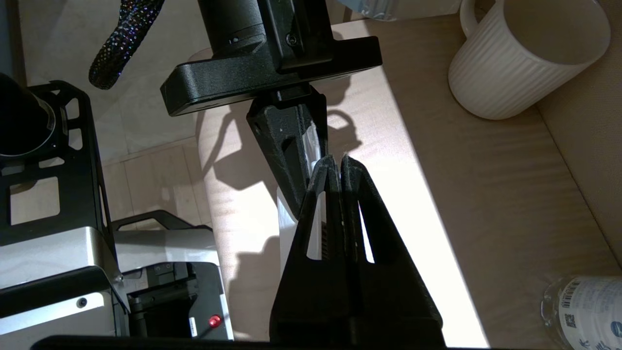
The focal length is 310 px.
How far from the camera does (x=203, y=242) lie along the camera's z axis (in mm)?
795

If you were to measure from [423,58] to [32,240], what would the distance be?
0.53 m

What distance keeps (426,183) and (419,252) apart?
0.218 feet

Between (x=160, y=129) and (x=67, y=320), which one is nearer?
(x=67, y=320)

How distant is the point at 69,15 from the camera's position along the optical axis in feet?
4.46

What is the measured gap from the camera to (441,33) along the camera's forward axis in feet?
1.17

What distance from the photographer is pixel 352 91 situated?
33.1 centimetres

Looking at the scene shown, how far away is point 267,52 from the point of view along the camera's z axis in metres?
0.16

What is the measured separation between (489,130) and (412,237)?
0.15m

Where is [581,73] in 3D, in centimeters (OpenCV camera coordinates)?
(24.7, -9.2, 28.3)

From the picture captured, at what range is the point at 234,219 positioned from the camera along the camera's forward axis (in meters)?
0.29

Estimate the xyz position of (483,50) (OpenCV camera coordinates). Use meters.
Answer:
(0.151, -0.108, 0.272)

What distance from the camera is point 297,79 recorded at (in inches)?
6.57

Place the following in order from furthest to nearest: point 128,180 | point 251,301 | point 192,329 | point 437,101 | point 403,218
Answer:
point 128,180 > point 192,329 > point 437,101 > point 403,218 > point 251,301

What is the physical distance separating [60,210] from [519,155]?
1.854 ft

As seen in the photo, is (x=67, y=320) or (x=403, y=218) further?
(x=67, y=320)

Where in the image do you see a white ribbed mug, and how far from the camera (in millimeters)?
[525, 53], 240 millimeters

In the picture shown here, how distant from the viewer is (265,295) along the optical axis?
26.8cm

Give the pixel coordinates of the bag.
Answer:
(286,223)
